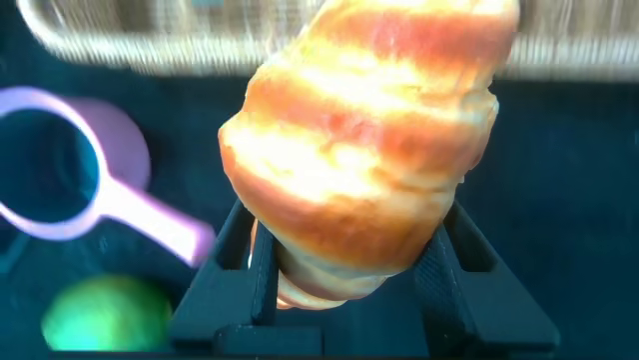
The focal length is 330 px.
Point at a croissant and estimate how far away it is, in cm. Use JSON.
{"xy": [353, 139], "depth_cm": 6.8}
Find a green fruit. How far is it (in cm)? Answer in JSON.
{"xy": [107, 315], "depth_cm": 21.9}
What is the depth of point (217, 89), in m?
0.231
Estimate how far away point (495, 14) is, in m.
0.064
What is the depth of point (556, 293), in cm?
23.5
